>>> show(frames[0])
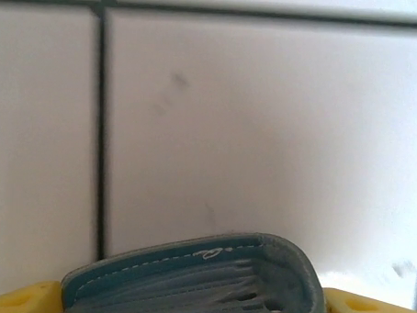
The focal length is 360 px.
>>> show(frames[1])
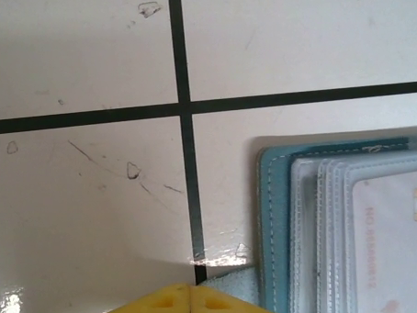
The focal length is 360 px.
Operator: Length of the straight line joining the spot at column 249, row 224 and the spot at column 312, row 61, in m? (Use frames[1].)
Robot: 0.058 m
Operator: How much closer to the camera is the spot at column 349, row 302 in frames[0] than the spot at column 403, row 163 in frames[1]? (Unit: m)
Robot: 0.041 m
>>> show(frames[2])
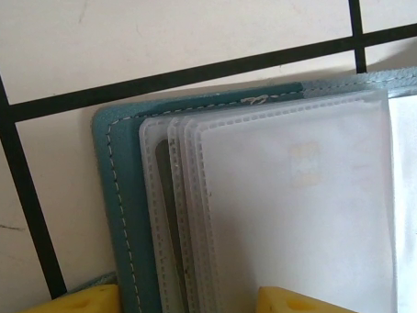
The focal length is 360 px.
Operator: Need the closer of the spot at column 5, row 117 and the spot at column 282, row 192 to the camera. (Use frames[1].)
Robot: the spot at column 5, row 117
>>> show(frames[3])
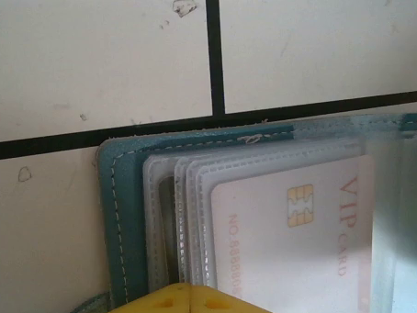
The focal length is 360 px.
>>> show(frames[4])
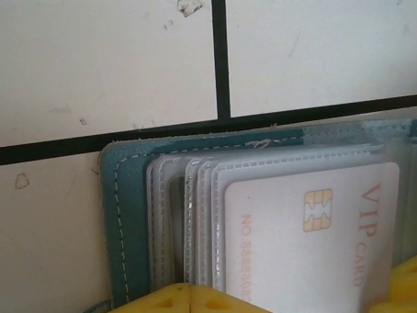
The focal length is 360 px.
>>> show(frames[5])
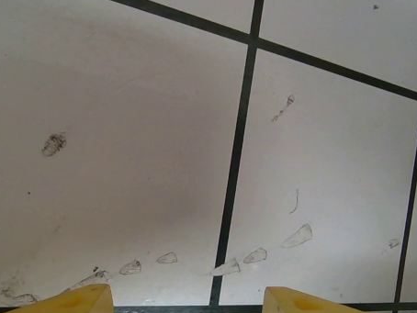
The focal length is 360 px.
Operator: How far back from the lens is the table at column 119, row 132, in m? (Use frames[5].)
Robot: 0.115 m
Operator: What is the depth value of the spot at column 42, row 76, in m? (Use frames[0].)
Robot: 0.091 m
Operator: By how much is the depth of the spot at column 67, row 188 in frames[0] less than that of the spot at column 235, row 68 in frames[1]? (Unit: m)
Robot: 0.021 m
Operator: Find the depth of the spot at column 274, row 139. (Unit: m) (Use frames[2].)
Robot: 0.089 m
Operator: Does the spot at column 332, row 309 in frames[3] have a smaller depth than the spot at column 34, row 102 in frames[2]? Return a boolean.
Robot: false
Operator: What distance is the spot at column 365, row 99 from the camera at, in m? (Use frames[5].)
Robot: 0.163 m
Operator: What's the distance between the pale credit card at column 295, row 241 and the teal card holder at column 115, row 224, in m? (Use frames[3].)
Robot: 0.049 m
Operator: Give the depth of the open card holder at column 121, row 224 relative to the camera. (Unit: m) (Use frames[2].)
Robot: 0.085 m
